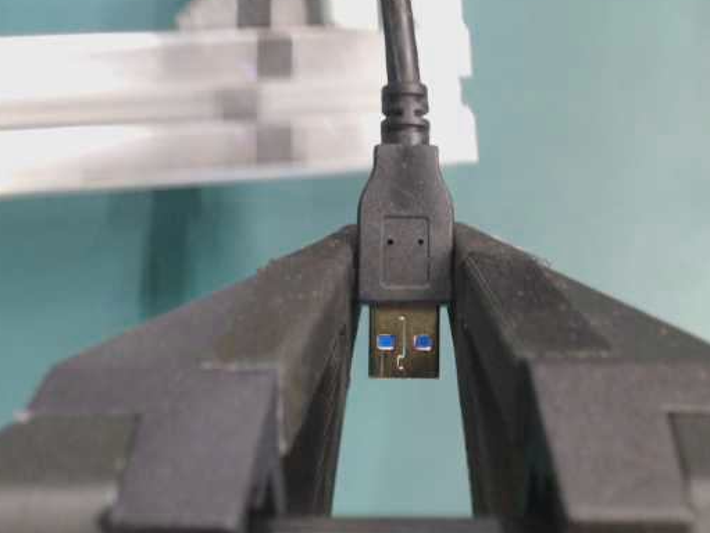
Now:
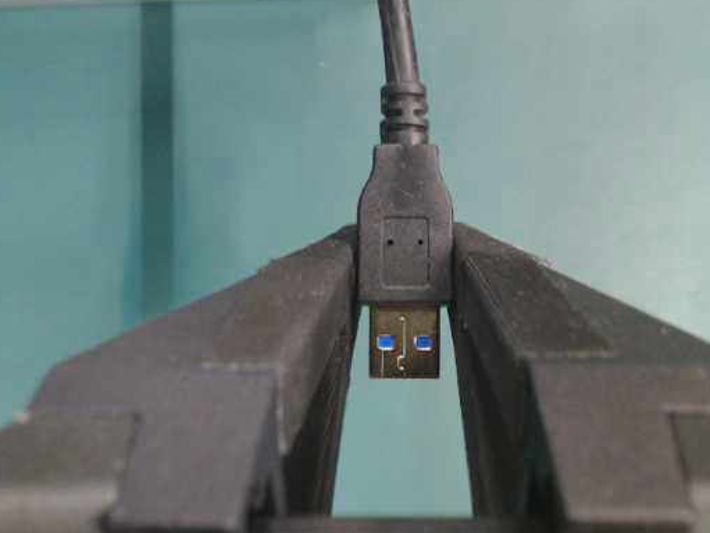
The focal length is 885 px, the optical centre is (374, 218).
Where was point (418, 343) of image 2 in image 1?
moved
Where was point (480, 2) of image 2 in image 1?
[528, 169]
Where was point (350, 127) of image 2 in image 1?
hidden
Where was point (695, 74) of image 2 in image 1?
out of view
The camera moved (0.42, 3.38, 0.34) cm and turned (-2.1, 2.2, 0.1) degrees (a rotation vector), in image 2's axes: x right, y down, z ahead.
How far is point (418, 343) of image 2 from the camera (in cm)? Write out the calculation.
Same point in image 1: it moved, so can't triangulate
Depth ≈ 13.3 cm
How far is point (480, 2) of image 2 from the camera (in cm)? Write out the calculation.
Same point in image 1: (528, 169)
Lens distortion: small
Corrected for the turn = (528, 169) rotated by (2.1, -2.2, -0.1) degrees = (493, 137)
Parallax in y = 137 − 2 = 135 px
Pixels from centre = 137 − 218 = -81 px
Depth = (focal length × move down − pixels from centre × move ahead) ÷ parallax = (885 × 3.38 − (-81) × 0.34) ÷ 135 = (2991.3 − (-27.54)) ÷ 135 = 3018.84 ÷ 135 = 22.4 cm
